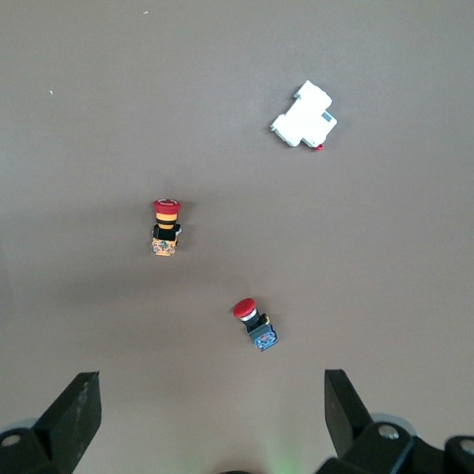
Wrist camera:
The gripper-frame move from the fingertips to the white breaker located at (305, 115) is ten centimetres right, eighteen centimetres up and thirty-six centimetres forward.
